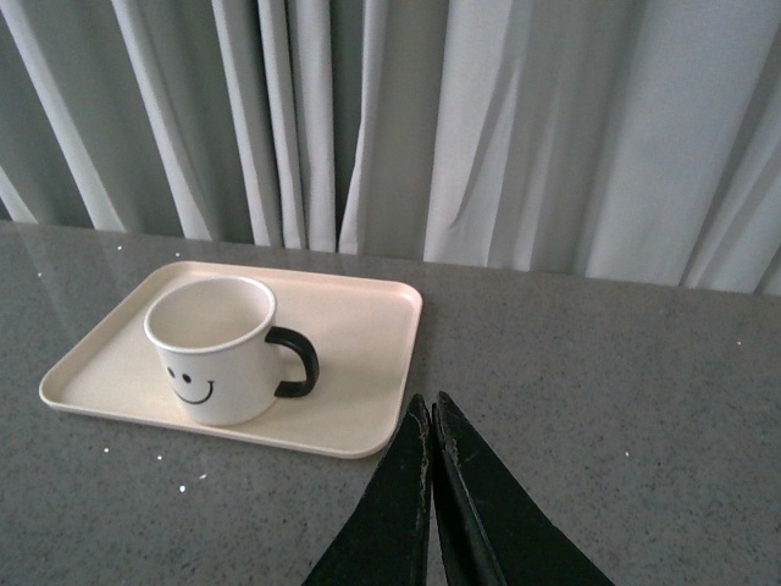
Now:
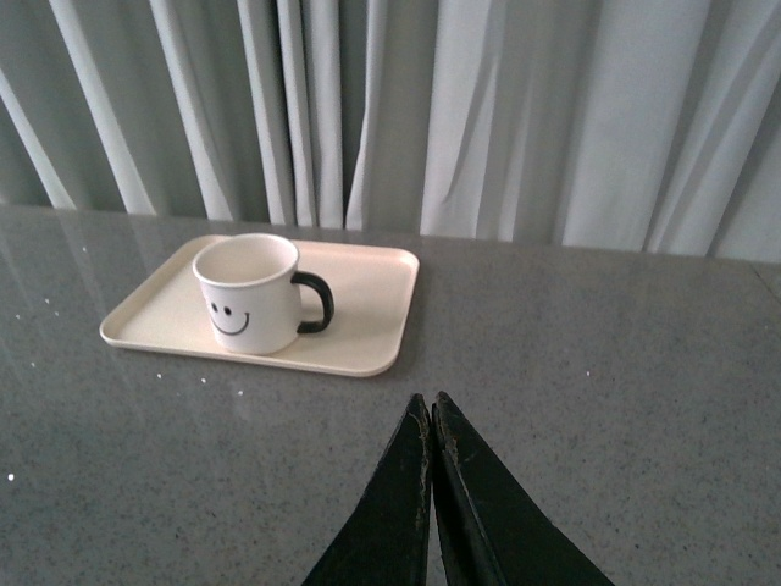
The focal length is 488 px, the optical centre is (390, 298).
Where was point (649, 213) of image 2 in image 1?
[691, 244]
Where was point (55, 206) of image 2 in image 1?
[14, 220]
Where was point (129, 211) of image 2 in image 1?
[96, 227]
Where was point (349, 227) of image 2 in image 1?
[343, 251]
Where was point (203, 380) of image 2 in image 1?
[159, 457]
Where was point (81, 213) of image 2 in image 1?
[41, 228]
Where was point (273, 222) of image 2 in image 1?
[257, 244]
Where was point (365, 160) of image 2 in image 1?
[361, 178]
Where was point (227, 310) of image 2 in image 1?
[187, 378]
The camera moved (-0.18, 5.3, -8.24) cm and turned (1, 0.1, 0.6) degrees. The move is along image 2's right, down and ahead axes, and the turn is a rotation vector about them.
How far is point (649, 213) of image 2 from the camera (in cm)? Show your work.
Same point in image 1: (691, 244)
Lens distortion: small
Without the rotation = (691, 244) rotated by (-1, -0.1, -0.6) degrees = (689, 250)
Parallax in x = 689 - 649 = 40 px
Pixels from centre = 689 - 390 = 299 px
Depth = (focal length · move right - pixels from centre · move ahead) / parallax = (488 · (-0.18) - 299 · (-8.24)) / 40 = (-87.84 - (-2463.76)) / 40 = 2375.92 / 40 = 59.4 cm
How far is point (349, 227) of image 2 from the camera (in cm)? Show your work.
Same point in image 1: (343, 251)
Lens distortion: small
Without the rotation = (343, 251) rotated by (-1, -0.1, -0.6) degrees = (342, 260)
Parallax in y = 260 - 227 = 33 px
Pixels from centre = 260 - 298 = -38 px
Depth = (focal length · move down - pixels from centre · move ahead) / parallax = (488 · 5.3 - (-38) · (-8.24)) / 33 = (2586.4 - 313.12) / 33 = 2273.28 / 33 = 68.9 cm
